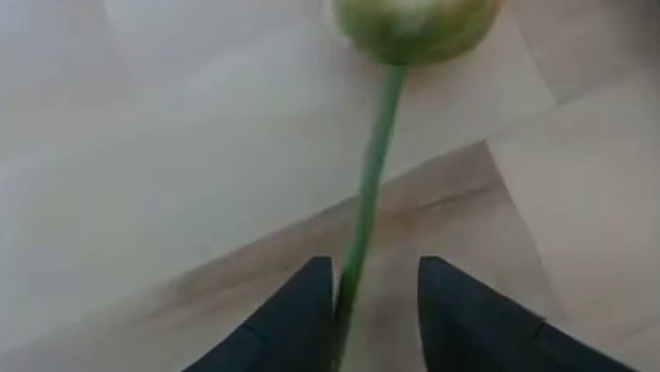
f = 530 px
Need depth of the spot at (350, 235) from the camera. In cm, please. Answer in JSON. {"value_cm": 12.0}
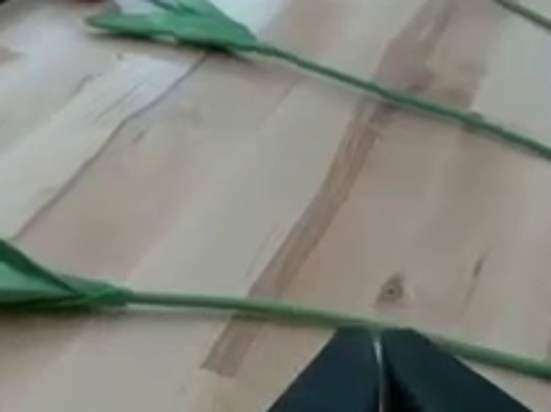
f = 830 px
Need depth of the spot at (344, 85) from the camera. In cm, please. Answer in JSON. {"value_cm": 44.3}
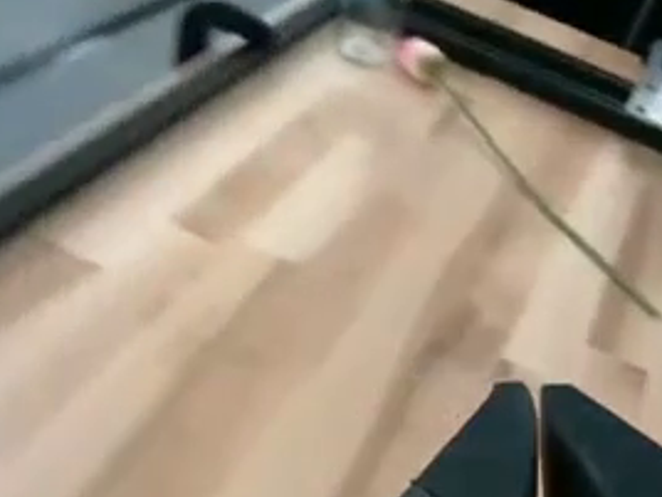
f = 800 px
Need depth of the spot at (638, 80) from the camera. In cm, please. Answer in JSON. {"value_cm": 75.6}
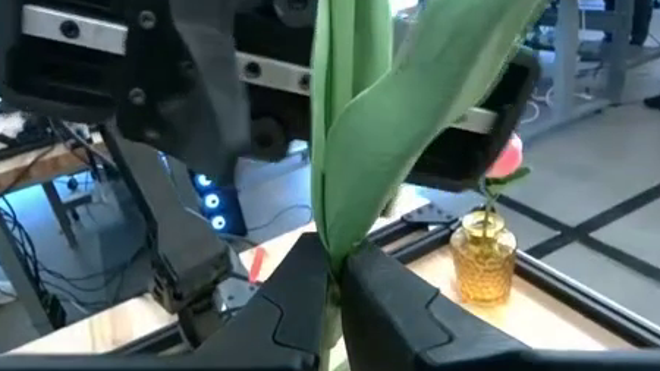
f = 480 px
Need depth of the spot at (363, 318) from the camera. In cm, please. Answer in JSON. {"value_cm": 8.2}
